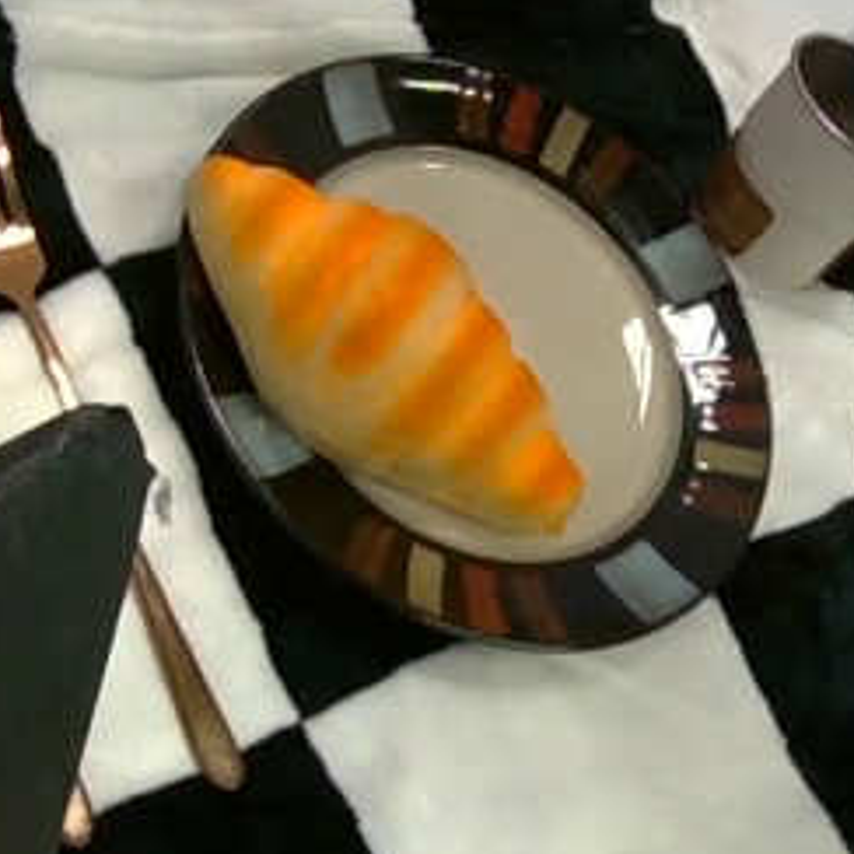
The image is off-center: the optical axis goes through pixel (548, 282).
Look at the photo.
Query: What are the camera-frame x, y, z coordinates of the croissant, in cm? The axes are x right, y down, z forward.
Result: [-5.0, 1.7, 38.8]
